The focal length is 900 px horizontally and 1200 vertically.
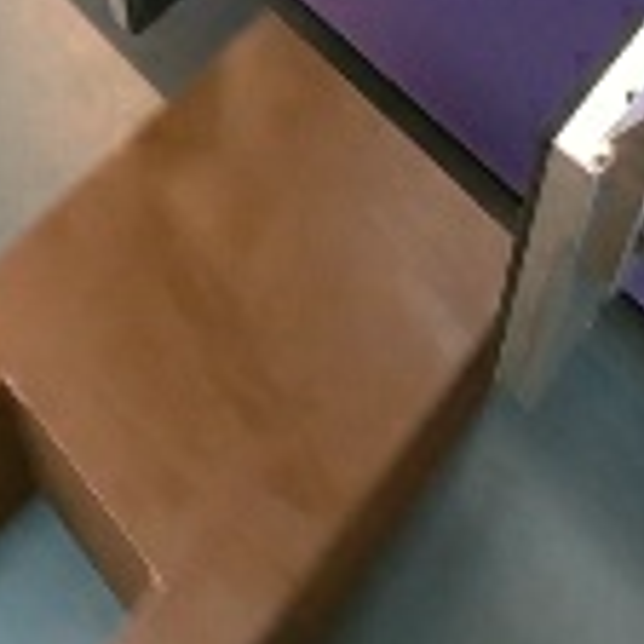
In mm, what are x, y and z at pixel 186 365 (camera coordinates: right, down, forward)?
(-20, 5, 132)

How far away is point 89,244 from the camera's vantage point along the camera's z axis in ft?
0.46

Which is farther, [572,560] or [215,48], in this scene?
[215,48]

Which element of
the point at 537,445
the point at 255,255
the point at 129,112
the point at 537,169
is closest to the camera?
the point at 537,169

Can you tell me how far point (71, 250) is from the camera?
0.14 m

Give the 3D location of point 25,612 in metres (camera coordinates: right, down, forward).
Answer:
(-0.048, 0.036, 0.144)

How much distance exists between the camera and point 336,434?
0.425 ft

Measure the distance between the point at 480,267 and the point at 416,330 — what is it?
0.048 ft

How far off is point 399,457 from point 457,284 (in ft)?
0.08

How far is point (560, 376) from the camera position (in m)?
0.17

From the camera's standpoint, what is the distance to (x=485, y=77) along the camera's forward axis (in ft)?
0.57

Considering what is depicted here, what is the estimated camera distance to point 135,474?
0.12 m

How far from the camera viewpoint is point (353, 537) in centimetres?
13.3

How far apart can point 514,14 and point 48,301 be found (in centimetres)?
9.1

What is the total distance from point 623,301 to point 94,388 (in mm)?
108

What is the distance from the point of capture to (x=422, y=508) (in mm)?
159

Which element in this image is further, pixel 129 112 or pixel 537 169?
pixel 129 112

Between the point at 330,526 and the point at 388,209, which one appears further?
the point at 388,209

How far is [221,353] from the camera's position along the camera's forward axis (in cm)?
13.3

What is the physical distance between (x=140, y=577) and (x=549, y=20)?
9.9 centimetres

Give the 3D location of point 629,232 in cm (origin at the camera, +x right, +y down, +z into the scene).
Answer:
(4.0, -0.9, 11.7)

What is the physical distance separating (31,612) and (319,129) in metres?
0.08

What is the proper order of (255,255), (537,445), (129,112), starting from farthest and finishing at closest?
(129,112) > (537,445) > (255,255)
